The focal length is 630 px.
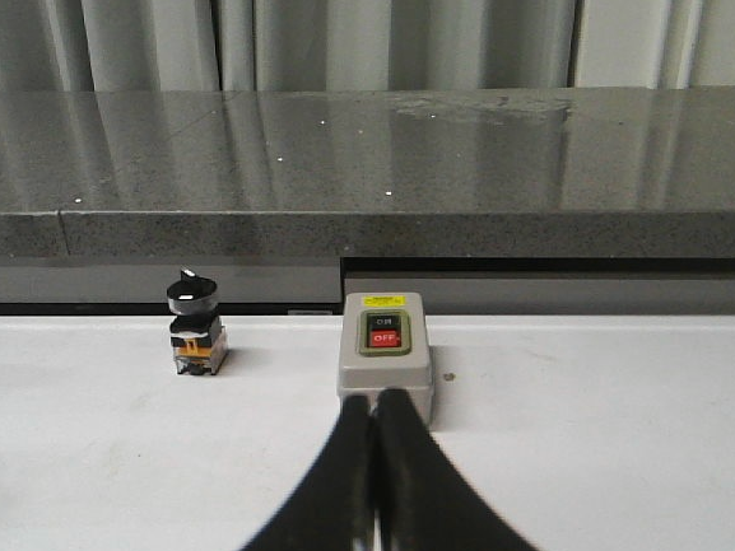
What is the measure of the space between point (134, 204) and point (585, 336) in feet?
1.249

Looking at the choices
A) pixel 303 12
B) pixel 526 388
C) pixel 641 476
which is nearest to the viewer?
pixel 641 476

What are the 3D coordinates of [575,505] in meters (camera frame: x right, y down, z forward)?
(0.112, 0.124, 0.341)

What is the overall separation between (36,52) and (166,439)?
0.991 meters

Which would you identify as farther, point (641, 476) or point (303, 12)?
point (303, 12)

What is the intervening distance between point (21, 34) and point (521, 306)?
1033 millimetres

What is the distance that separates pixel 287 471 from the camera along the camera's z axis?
1.213 ft

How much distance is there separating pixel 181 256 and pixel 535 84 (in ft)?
2.610

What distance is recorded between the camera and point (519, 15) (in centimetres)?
106.1

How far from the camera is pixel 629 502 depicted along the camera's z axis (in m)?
0.342

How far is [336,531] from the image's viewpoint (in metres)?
0.071

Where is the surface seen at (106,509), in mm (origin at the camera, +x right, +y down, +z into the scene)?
(-141, 127, 345)

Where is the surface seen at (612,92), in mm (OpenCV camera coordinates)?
(392, -294, 1009)

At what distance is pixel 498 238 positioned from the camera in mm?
494

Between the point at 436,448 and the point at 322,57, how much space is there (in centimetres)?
111.0

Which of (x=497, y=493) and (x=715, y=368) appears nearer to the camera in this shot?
(x=497, y=493)

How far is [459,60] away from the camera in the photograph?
1.097m

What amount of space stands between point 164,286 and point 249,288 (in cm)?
7.3

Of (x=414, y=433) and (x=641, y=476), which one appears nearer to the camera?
(x=414, y=433)

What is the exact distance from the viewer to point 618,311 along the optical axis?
0.531m

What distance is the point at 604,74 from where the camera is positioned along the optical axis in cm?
106.5

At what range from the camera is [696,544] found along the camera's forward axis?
12.43 inches

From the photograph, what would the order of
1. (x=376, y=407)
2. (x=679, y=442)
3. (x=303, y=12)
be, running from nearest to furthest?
1. (x=376, y=407)
2. (x=679, y=442)
3. (x=303, y=12)
